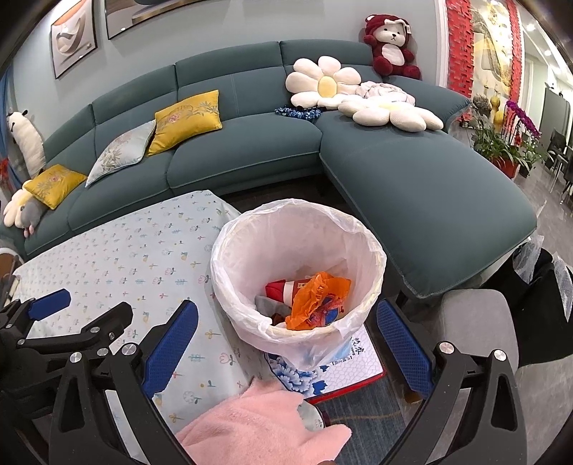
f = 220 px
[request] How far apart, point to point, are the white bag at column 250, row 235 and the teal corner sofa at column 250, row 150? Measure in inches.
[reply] 23.3 inches
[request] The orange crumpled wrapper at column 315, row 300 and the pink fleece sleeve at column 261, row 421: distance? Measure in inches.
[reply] 10.0 inches
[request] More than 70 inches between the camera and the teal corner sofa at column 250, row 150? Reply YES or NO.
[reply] NO
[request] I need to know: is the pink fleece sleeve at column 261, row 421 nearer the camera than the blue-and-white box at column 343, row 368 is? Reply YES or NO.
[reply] YES
